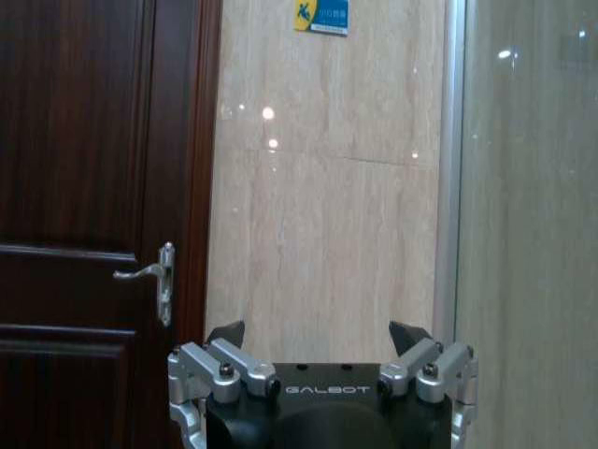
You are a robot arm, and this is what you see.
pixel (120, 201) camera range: 28.1 in
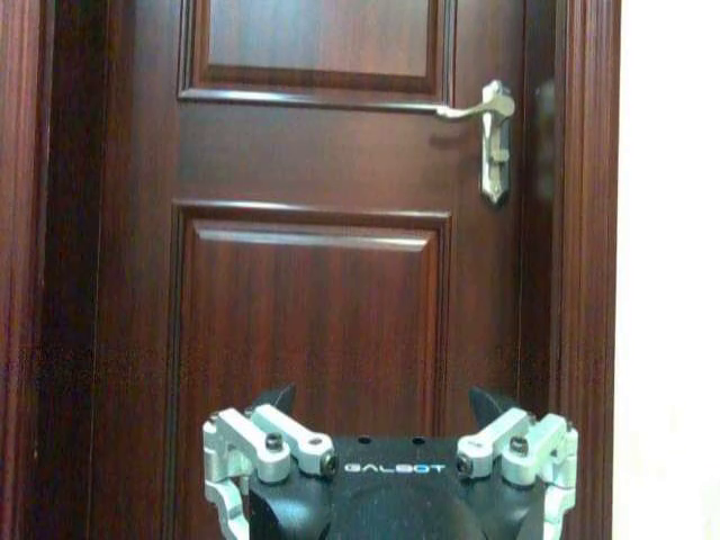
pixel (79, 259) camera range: 20.7 in
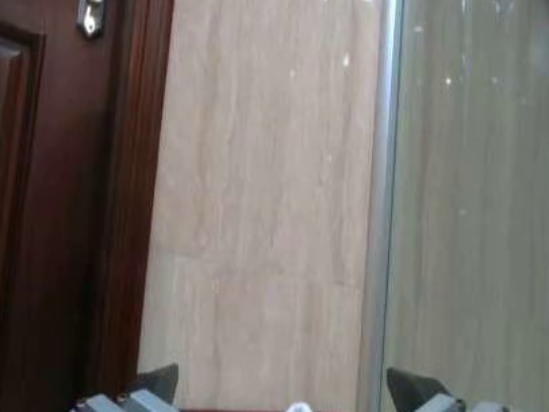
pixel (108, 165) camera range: 28.6 in
